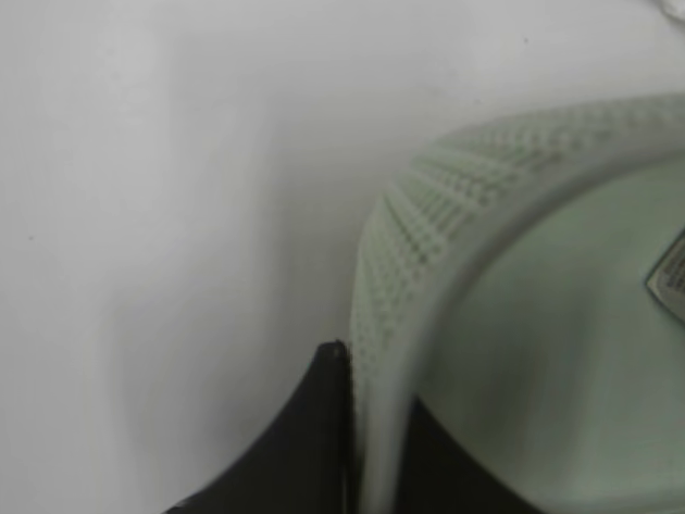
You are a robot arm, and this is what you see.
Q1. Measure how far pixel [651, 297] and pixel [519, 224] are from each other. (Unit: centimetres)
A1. 5

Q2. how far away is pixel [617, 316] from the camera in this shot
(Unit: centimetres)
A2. 16

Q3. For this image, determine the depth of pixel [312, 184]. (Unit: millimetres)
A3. 158

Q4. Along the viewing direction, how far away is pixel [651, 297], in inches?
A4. 6

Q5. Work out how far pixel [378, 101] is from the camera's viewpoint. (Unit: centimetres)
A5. 15

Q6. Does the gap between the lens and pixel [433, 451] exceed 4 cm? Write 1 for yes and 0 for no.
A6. 1

